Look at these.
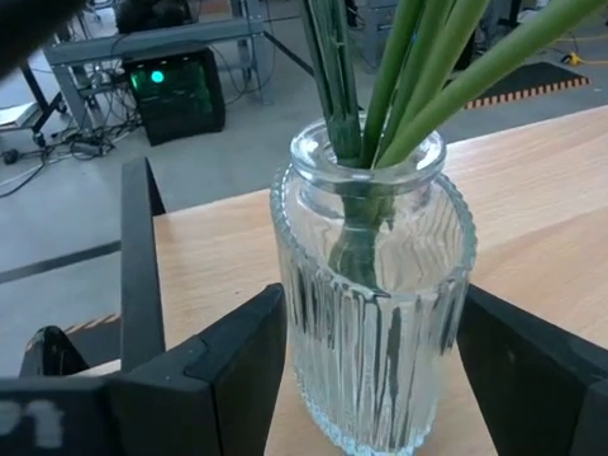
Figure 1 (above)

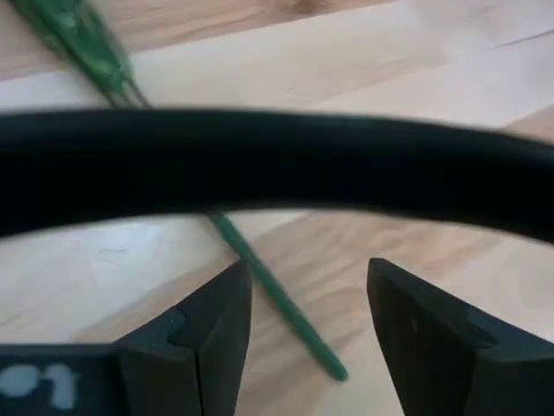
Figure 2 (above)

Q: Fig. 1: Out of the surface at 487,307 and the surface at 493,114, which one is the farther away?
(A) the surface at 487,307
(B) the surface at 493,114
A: (B) the surface at 493,114
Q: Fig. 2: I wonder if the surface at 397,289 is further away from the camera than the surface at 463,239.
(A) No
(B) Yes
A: (A) No
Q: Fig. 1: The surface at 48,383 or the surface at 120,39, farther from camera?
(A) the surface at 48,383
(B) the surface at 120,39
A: (B) the surface at 120,39
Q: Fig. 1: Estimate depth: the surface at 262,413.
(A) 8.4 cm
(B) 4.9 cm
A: (A) 8.4 cm
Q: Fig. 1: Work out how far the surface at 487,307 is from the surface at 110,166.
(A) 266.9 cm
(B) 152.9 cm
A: (A) 266.9 cm
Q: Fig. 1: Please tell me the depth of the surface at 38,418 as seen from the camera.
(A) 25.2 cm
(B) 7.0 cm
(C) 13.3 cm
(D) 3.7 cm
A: (D) 3.7 cm
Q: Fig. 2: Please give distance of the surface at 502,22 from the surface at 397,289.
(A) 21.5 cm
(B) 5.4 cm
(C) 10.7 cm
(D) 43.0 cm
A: (A) 21.5 cm
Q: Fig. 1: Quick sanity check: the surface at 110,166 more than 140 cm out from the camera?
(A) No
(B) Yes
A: (B) Yes
